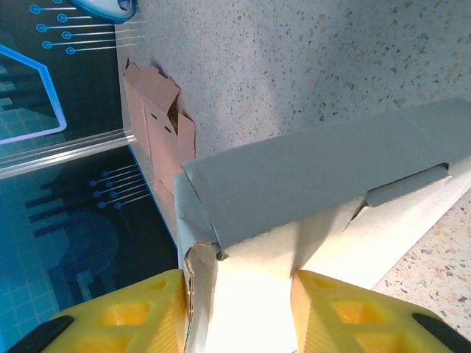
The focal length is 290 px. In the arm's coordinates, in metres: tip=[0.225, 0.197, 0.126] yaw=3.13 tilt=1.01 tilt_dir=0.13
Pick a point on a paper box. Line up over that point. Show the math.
Paper box: at (333, 200)
Spot straight below the gripper: (240, 286)
Gap right in the picture ≈ 0.013 m
Gap up in the picture ≈ 0.035 m
Picture right, in the arm's axes = (cos(yaw), sin(yaw)) = (cos(3.13), sin(3.13)) = (-1.000, 0.012)
Picture up, in the arm's axes = (-sin(yaw), cos(yaw)) = (-0.012, -1.000)
Move = gap right · picture right + gap up · picture up = 0.013 · (-1.000, 0.012) + 0.035 · (-0.012, -1.000) = (-0.013, -0.035) m
New position = tip + move = (0.225, 0.197) + (-0.013, -0.035) = (0.212, 0.162) m
Length of the move = √((-0.013)² + (-0.035)²) = 0.037 m
Lined up already (within 0.02 m)? 0.037 ≥ 0.02, so no
